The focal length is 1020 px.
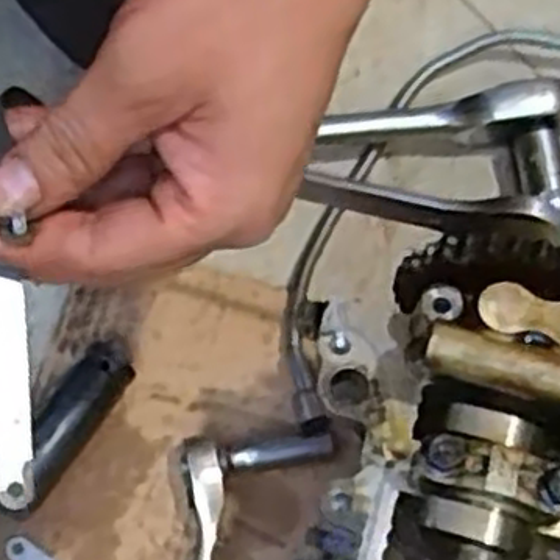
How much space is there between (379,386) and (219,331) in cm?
14.3

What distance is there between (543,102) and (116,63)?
0.287 meters

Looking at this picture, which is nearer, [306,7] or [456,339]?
[306,7]

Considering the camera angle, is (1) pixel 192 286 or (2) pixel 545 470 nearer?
(2) pixel 545 470

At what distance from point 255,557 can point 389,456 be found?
12.4 cm

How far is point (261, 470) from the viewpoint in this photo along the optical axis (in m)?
0.448

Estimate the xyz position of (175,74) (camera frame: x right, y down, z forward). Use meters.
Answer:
(-0.027, -0.053, 0.262)

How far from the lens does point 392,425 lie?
339 mm

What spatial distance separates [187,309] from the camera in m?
0.476

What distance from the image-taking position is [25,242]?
0.926 feet

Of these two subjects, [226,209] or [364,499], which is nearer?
[226,209]

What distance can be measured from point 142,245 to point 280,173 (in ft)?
0.139

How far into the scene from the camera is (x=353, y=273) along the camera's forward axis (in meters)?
0.487

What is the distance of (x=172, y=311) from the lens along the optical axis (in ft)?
1.562

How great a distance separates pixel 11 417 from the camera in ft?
0.944

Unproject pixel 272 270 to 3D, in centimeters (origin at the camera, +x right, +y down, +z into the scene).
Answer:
(-0.4, -0.4, 49.5)

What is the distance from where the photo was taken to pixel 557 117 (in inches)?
19.75

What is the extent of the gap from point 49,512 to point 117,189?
191mm

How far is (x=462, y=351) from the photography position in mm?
312

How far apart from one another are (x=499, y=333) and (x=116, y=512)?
8.05 inches

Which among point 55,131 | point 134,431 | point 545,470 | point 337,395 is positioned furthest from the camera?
point 134,431

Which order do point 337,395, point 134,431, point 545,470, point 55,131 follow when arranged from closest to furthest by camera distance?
point 55,131 → point 545,470 → point 337,395 → point 134,431

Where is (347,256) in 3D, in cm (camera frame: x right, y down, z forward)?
(3.2, -1.1, 49.1)
